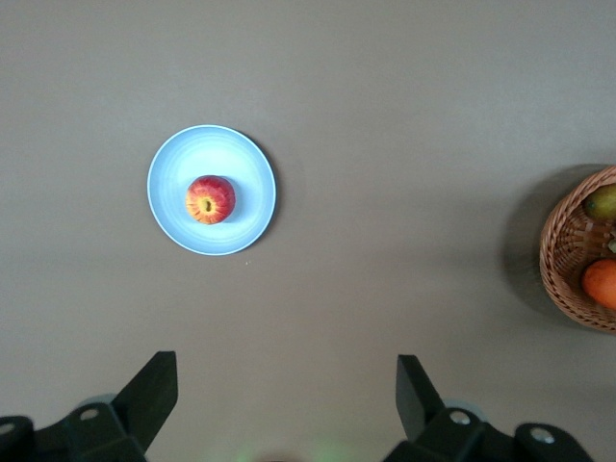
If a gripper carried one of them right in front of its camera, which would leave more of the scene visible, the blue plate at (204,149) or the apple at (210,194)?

The apple

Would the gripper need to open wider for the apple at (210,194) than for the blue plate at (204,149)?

No

